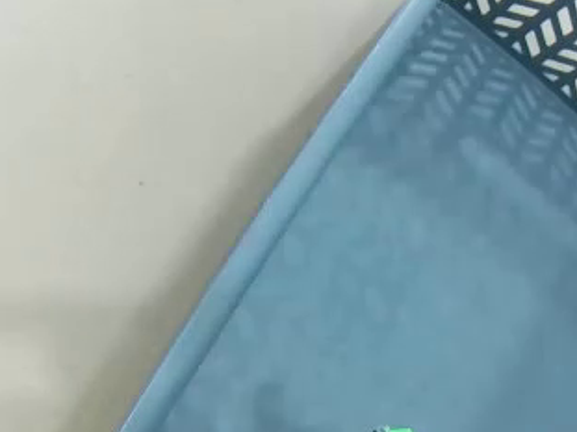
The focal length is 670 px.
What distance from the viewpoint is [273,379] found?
246mm

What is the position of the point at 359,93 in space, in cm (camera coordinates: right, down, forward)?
(1.5, -2.7, 14.7)

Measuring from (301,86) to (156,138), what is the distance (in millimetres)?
65

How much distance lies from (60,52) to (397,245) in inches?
6.16

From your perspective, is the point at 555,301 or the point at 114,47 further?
the point at 555,301

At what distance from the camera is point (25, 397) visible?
0.223m

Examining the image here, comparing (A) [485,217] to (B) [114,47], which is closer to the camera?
(B) [114,47]

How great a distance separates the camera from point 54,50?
25.2 cm

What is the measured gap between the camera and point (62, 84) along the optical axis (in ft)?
0.821

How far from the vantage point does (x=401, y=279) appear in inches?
10.65

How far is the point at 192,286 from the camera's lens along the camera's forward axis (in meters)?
0.249

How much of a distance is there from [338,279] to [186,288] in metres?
0.059

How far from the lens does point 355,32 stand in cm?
29.2

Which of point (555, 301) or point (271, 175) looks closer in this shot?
point (271, 175)

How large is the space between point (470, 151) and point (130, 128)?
0.146 m

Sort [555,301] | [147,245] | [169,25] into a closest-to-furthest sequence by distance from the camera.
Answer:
[147,245] → [169,25] → [555,301]

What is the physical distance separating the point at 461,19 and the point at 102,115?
6.73 inches

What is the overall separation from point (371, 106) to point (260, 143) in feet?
0.168

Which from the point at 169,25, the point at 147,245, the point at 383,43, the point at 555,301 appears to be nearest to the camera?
the point at 383,43

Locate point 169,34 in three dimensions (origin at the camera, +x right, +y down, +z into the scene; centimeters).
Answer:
(-4.8, -7.5, 26.7)

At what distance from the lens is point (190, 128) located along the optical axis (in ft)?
0.859

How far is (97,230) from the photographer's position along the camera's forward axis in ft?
0.799

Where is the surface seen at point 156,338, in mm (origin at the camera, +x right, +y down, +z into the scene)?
(-49, 44, 241)
